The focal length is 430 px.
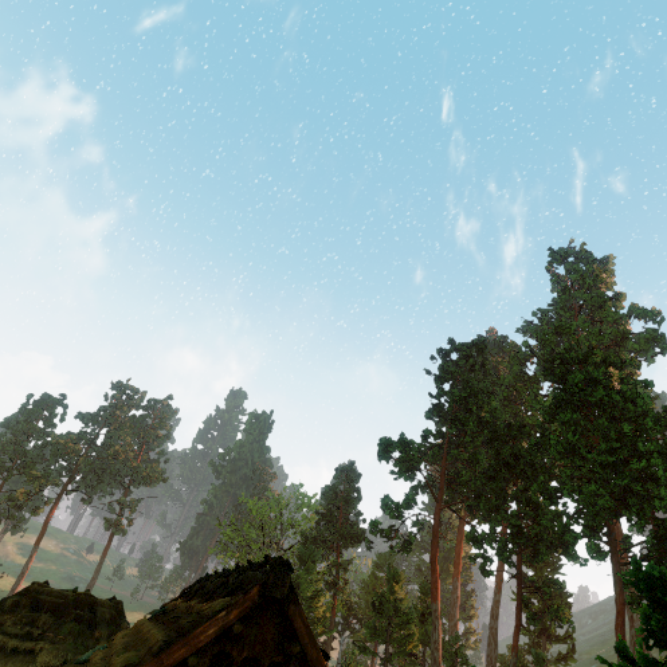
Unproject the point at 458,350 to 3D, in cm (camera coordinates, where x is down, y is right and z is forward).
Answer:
(235, 1475, 4925)

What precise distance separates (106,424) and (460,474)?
61.6 metres

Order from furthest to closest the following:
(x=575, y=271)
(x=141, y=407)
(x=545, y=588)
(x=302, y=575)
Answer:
(x=141, y=407), (x=575, y=271), (x=302, y=575), (x=545, y=588)

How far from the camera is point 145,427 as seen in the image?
263 feet

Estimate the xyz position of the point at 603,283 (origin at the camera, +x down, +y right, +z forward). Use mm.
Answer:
(-6690, 38482, 59296)

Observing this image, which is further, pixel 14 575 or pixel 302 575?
pixel 14 575

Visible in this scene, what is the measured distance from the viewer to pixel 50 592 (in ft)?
65.7

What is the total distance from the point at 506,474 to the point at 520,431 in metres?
4.17

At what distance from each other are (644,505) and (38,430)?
76.2 meters

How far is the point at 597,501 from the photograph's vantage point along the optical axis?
82.4ft

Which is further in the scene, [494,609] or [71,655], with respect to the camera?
[494,609]

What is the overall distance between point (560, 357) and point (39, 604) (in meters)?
36.5

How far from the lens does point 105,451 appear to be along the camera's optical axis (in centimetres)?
6861

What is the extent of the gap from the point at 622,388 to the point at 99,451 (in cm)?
7432

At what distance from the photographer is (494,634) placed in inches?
1782

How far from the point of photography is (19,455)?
64.8 meters

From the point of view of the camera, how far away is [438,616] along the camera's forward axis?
3249 centimetres

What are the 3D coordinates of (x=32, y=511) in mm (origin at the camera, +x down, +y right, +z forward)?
(25446, -41792, 61098)

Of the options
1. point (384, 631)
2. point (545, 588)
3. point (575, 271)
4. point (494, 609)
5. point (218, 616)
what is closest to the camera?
point (218, 616)

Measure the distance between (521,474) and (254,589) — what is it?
30055mm

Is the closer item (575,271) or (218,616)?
(218,616)

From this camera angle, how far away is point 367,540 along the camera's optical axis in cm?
3932

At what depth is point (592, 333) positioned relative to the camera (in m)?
45.5
